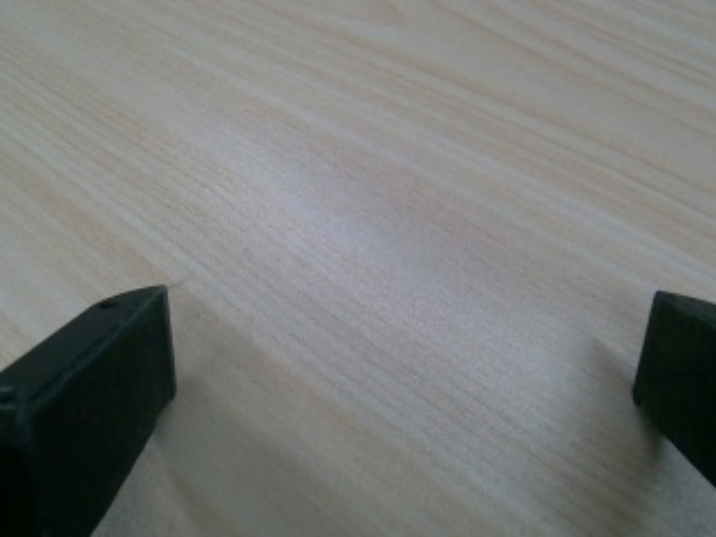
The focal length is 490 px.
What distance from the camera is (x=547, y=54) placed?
5.65 inches

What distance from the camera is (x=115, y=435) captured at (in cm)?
6.4

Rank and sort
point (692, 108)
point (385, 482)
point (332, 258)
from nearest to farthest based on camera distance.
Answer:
point (385, 482)
point (332, 258)
point (692, 108)

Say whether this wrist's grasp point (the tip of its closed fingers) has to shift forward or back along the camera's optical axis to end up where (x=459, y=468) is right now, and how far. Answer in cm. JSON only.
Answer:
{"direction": "back", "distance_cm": 1.9}

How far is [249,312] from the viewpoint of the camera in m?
0.108

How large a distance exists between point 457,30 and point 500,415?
0.375 feet

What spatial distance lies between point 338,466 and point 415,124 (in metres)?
0.088

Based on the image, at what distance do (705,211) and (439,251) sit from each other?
0.221 ft

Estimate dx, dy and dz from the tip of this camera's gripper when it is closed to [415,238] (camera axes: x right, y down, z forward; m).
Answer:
(0.005, -0.014, 0.004)

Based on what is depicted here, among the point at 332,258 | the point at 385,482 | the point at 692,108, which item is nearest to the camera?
the point at 385,482

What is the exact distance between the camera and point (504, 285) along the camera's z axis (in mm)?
111

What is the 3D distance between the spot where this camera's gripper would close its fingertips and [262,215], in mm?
37

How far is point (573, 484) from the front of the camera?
9.2cm

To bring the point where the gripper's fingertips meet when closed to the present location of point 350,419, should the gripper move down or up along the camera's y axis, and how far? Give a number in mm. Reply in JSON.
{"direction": "down", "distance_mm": 24}

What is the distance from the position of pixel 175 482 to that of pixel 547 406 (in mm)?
74

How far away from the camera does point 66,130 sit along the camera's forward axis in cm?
13.1

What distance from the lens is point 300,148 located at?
12.8 cm

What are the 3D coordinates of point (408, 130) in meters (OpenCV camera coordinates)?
(0.014, -0.037, 0.131)

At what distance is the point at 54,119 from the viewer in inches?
5.23

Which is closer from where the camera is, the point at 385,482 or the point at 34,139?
the point at 385,482

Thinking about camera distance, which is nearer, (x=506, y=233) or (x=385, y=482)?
(x=385, y=482)

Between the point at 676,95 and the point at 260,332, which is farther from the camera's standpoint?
the point at 676,95

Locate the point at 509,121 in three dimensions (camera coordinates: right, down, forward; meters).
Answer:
(0.041, -0.040, 0.132)

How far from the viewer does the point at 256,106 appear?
0.442 feet

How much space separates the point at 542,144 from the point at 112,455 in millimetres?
119

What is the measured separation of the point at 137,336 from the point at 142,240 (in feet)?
0.177

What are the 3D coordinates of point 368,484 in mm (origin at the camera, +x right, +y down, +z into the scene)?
(2, 41, 92)
